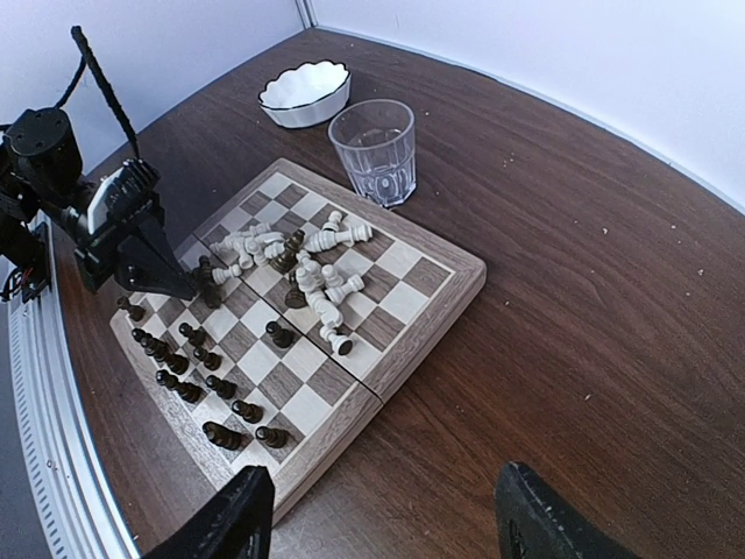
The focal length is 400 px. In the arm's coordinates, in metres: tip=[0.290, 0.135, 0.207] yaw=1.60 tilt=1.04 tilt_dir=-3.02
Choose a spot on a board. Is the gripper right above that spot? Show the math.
Board: pixel (314, 393)
Going straight down, the gripper lands at: (427, 508)
Offset right in the picture ≈ -0.080 m
Offset up in the picture ≈ 0.087 m
Picture right, in the arm's axes = (cos(yaw), sin(yaw)) = (cos(1.60), sin(1.60)) = (-0.029, 1.000)
Picture up, in the arm's axes = (-sin(yaw), cos(yaw)) = (-1.000, -0.029)
Move = offset right * picture right + offset up * picture up = -0.080 * (-0.029, 1.000) + 0.087 * (-1.000, -0.029) = (-0.085, -0.083) m
Target = tip + move = (0.290, 0.135) + (-0.085, -0.083) = (0.205, 0.052) m
Length of the move = sqrt((-0.085)^2 + (-0.083)^2) = 0.119 m
Lined up (within 0.02 m)? 0.119 >= 0.02, so no
